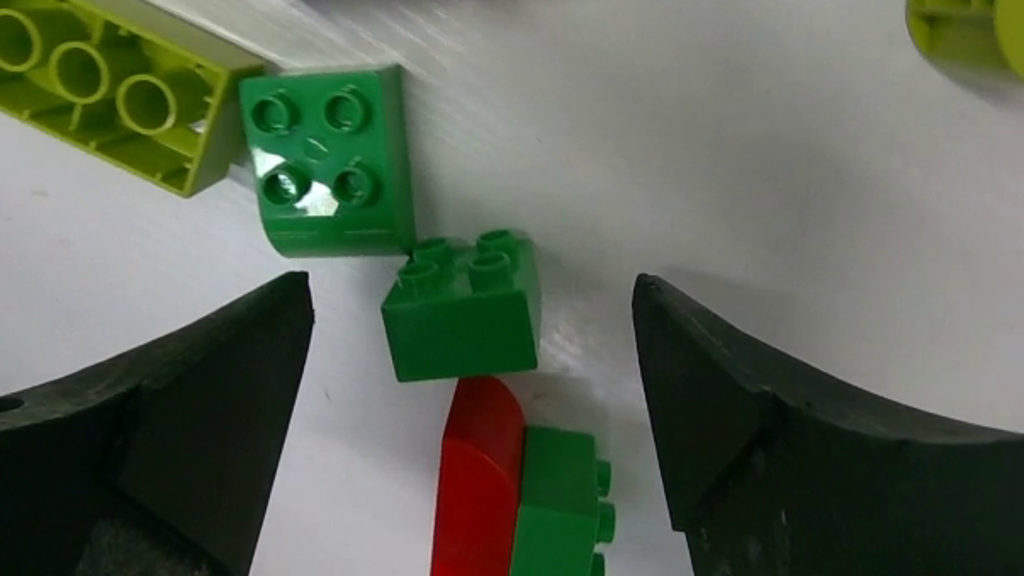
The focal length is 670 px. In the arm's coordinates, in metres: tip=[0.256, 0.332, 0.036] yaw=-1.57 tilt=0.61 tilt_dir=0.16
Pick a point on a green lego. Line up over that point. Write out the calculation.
Green lego: pixel (41, 39)
Spot straight below the gripper: (469, 289)
Offset right in the picture ~ -0.091 m
Offset up in the picture ~ 0.055 m
Picture right, in the arm's axes = (cos(yaw), sin(yaw)) = (cos(-1.57), sin(-1.57)) = (0.001, -1.000)
Picture up, in the arm's axes = (-sin(yaw), cos(yaw)) = (1.000, 0.001)
Move = offset right * picture right + offset up * picture up = -0.091 * (0.001, -1.000) + 0.055 * (1.000, 0.001) = (0.055, 0.091) m
Target = tip + move = (0.256, 0.332) + (0.055, 0.091) = (0.311, 0.423) m
Distance to move = sqrt(0.055**2 + 0.091**2) = 0.106 m
Lined up before the move (within 0.02 m)? 0.106 >= 0.02, so no
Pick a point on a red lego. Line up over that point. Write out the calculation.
Red lego: pixel (486, 422)
Spot straight below the gripper: (469, 289)
Offset right in the picture ~ 0.003 m
Offset up in the picture ~ -0.035 m
Picture right, in the arm's axes = (cos(yaw), sin(yaw)) = (cos(-1.57), sin(-1.57)) = (0.001, -1.000)
Picture up, in the arm's axes = (-sin(yaw), cos(yaw)) = (1.000, 0.001)
Move = offset right * picture right + offset up * picture up = 0.003 * (0.001, -1.000) + (-0.035) * (1.000, 0.001) = (-0.035, -0.003) m
Target = tip + move = (0.256, 0.332) + (-0.035, -0.003) = (0.221, 0.329) m
Distance to move = sqrt((-0.035)**2 + (-0.003)**2) = 0.035 m
Lined up before the move (within 0.02 m)? 0.035 >= 0.02, so no
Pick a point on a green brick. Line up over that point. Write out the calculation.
Green brick: pixel (323, 131)
Spot straight below the gripper: (469, 289)
Offset right in the picture ~ -0.032 m
Offset up in the picture ~ 0.035 m
Picture right, in the arm's axes = (cos(yaw), sin(yaw)) = (cos(-1.57), sin(-1.57)) = (0.001, -1.000)
Picture up, in the arm's axes = (-sin(yaw), cos(yaw)) = (1.000, 0.001)
Move = offset right * picture right + offset up * picture up = -0.032 * (0.001, -1.000) + 0.035 * (1.000, 0.001) = (0.035, 0.032) m
Target = tip + move = (0.256, 0.332) + (0.035, 0.032) = (0.291, 0.364) m
Distance to move = sqrt(0.035**2 + 0.032**2) = 0.047 m
Lined up before the move (within 0.02 m)? 0.047 >= 0.02, so no
